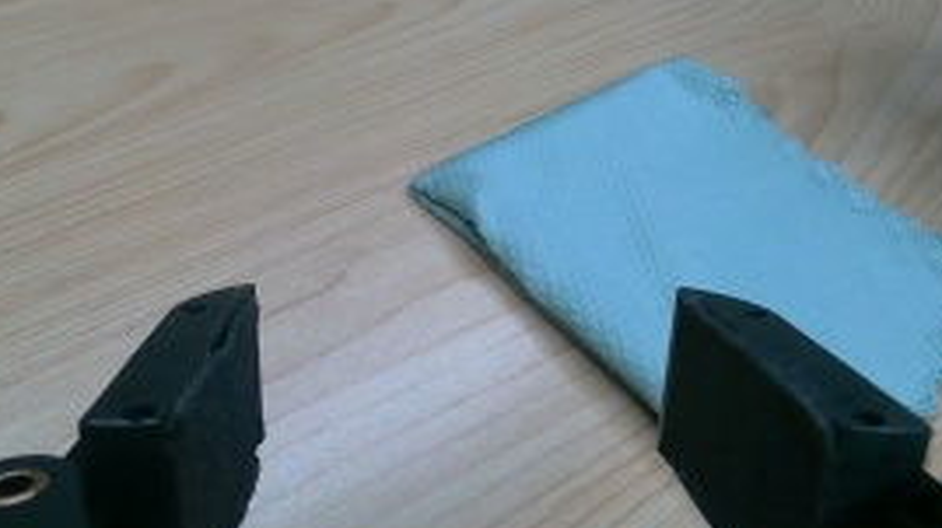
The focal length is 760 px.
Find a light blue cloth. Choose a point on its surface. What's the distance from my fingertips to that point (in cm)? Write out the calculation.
Where the fingertips would meet: at (453, 351), depth ≈ 11.4 cm
Light blue cloth: at (649, 194), depth ≈ 21.3 cm
Ahead = object depth − fingertip depth = 21.3 − 11.4 = 9.9 cm
Right of the fingertips ≈ 6.3 cm
Down from the fingertips ≈ -3.8 cm
Straight-line distance = √(ahead² + right² + down²) = √(9.9² + 6.3² + (-3.8)²) = 12.3 cm
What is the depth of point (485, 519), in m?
0.152
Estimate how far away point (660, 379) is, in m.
0.172
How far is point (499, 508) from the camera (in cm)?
15.4
